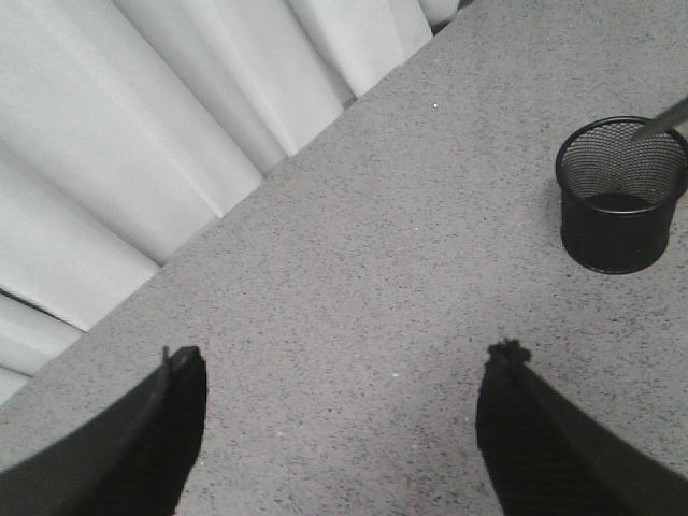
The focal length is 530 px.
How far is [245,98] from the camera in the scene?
22.56 inches

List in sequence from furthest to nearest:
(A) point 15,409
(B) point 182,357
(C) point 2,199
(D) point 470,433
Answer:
(A) point 15,409, (C) point 2,199, (D) point 470,433, (B) point 182,357

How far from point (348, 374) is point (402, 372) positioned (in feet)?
0.159

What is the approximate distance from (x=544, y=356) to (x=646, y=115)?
0.263 meters

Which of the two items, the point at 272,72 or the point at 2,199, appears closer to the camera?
the point at 2,199

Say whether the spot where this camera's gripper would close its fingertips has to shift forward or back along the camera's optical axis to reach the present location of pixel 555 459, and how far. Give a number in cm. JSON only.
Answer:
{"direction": "back", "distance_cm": 3.6}

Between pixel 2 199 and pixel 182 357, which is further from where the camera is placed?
pixel 2 199

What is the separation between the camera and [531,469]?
0.089 meters

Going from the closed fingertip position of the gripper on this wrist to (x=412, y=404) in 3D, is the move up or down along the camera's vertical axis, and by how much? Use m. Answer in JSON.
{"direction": "down", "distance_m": 0.105}

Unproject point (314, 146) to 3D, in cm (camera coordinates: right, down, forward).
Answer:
(-3.7, -10.8, 63.9)

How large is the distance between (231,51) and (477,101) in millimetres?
271

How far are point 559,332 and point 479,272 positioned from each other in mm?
85

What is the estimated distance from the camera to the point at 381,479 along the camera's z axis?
1.361 feet

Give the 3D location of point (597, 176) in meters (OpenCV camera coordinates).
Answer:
(0.212, -0.050, 0.449)

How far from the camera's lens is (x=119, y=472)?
72mm

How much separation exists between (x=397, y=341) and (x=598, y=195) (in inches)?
8.64

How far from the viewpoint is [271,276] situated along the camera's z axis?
0.554m

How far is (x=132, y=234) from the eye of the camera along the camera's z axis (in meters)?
0.598

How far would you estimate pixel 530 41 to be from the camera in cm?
61.6

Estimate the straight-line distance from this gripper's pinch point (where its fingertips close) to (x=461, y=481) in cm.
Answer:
32.8

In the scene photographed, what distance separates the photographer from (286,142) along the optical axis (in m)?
0.628

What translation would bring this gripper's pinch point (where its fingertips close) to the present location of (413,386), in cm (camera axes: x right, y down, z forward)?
(5.8, 9.3, 32.9)

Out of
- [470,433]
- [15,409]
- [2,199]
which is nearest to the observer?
[470,433]

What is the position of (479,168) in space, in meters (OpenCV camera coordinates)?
(0.138, -0.070, 0.544)

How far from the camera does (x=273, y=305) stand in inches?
21.04

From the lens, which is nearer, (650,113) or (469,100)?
(650,113)

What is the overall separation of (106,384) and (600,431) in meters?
0.557
